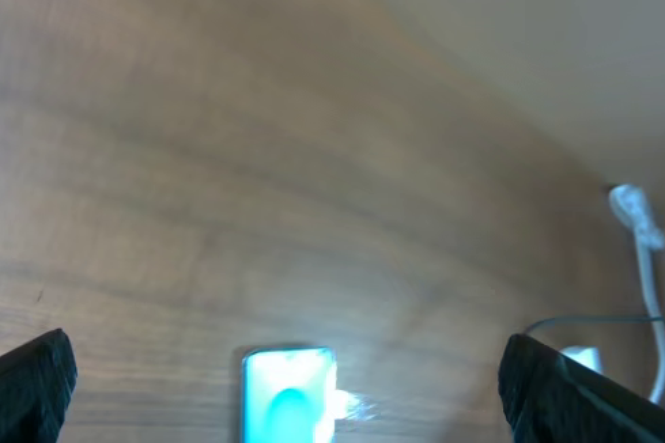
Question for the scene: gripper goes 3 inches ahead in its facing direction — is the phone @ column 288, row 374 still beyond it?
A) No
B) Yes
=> B) Yes
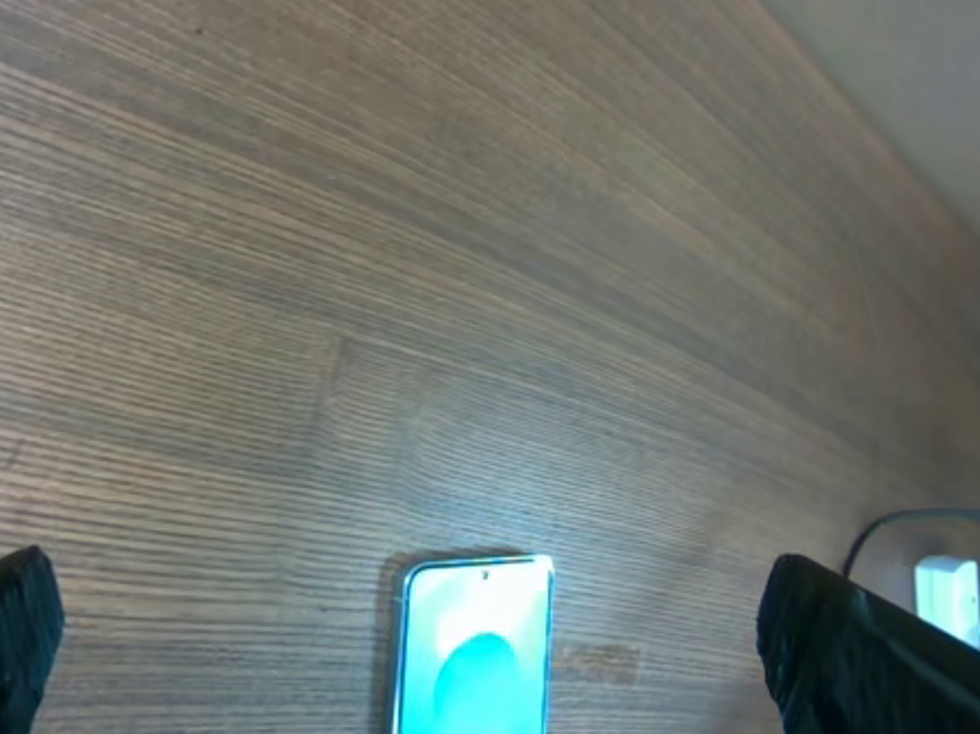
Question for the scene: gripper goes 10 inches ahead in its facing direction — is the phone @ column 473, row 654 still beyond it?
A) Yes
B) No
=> B) No
